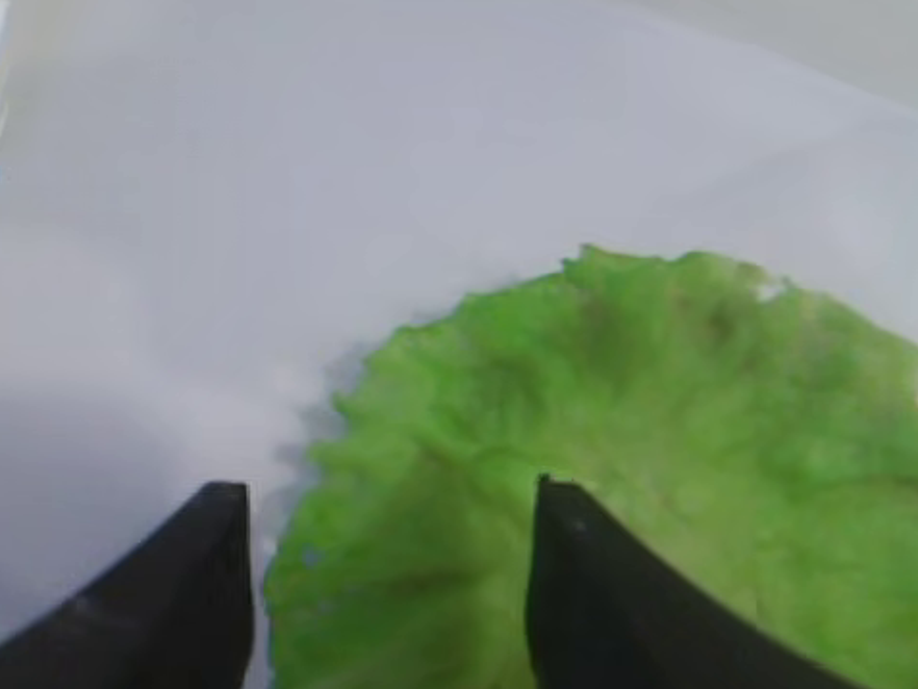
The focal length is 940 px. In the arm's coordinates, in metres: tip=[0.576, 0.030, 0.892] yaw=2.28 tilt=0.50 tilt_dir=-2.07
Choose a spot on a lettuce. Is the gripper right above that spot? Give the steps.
Lettuce: at (757, 435)
Going straight down, the gripper lands at: (423, 530)
Gap right in the picture ≈ 0.053 m
Gap up in the picture ≈ 0.015 m
Picture right, in the arm's axes = (cos(yaw), sin(yaw)) = (cos(2.28), sin(2.28)) = (-0.651, 0.759)
Picture up, in the arm's axes = (-sin(yaw), cos(yaw)) = (-0.759, -0.651)
Move = gap right × picture right + gap up × picture up = 0.053 × (-0.651, 0.759) + 0.015 × (-0.759, -0.651) = (-0.046, 0.030) m
New position = tip + move = (0.576, 0.030) + (-0.046, 0.030) = (0.530, 0.060) m
Distance to move = √((-0.046)² + 0.030²) = 0.055 m
Lined up (within 0.02 m)? 0.055 ≥ 0.02, so no
